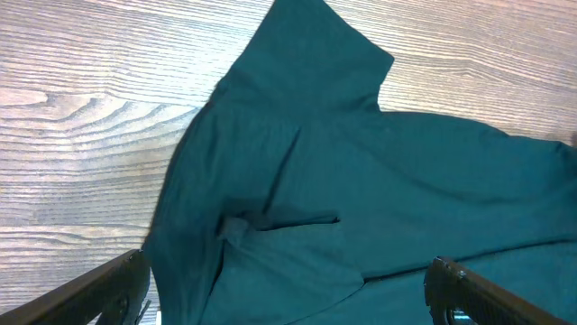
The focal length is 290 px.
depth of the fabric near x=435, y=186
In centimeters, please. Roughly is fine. 39
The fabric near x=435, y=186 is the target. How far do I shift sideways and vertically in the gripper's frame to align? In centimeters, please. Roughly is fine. right: 19, down: 13
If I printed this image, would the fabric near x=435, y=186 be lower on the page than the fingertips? no
